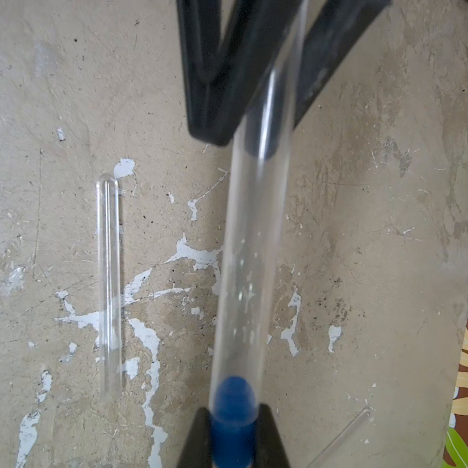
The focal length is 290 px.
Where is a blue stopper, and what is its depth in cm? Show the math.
Location: (233, 416)
Edge pixels: (211, 423), (254, 425)
Size in the image = √((254 - 211)² + (425 - 423)²) = 43 px
Real size ≈ 1.2 cm
Distance from the camera = focal length · real size / size in the image = 290 · 1.2 / 43 = 8.1 cm
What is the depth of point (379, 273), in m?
0.36
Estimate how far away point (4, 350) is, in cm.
18.7
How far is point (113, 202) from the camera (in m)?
0.21
